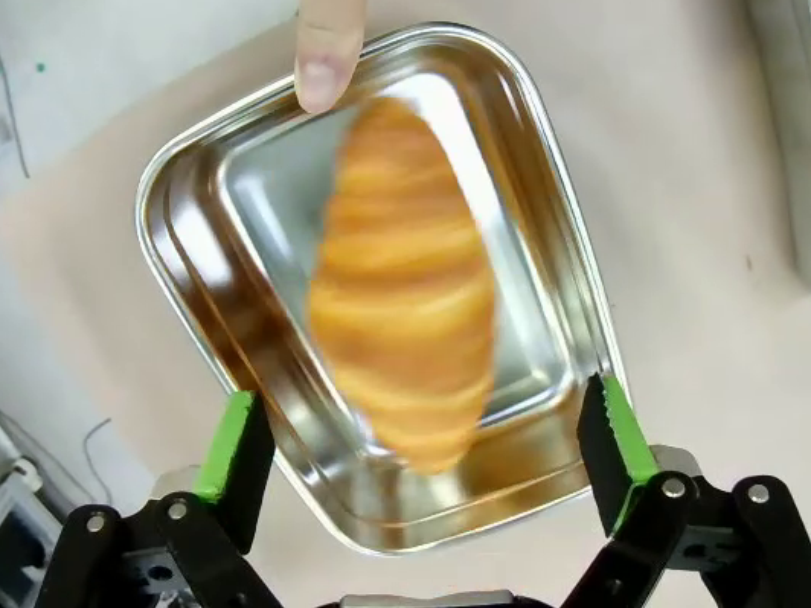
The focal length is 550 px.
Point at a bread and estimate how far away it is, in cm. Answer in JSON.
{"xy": [400, 291], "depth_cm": 17.6}
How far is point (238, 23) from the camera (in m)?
1.015
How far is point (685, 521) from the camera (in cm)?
7.9
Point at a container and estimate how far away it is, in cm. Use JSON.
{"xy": [256, 204], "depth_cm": 21.1}
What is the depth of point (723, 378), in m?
0.245
